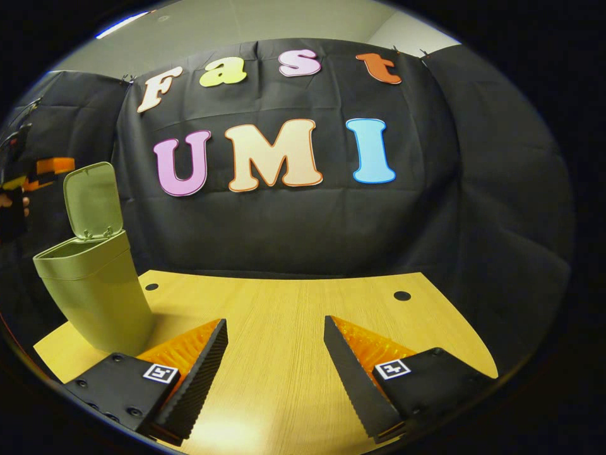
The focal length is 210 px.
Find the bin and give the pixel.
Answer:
(93, 297)

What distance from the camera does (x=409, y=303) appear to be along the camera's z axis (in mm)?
480

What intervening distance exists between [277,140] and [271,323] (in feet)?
2.23

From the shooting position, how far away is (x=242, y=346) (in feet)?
1.10

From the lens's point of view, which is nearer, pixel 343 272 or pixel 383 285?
pixel 383 285

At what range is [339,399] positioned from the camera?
0.696 ft

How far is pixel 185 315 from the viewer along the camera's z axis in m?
0.42

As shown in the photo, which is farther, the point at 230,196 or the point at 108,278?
the point at 230,196

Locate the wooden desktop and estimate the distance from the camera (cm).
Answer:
(281, 328), 40.3 cm

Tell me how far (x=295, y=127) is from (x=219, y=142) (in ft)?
0.98

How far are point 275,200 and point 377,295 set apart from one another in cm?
49.3

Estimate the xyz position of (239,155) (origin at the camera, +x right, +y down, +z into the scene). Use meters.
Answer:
(-0.228, -0.315, 0.721)

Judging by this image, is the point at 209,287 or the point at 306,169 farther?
the point at 306,169

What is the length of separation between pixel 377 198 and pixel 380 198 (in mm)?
13

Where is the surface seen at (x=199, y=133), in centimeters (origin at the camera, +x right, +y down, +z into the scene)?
(-40.5, -46.4, 70.9)

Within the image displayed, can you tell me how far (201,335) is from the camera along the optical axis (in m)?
0.10

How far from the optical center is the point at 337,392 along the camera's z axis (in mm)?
227

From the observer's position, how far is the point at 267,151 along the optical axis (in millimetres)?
715

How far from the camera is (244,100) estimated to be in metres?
0.69
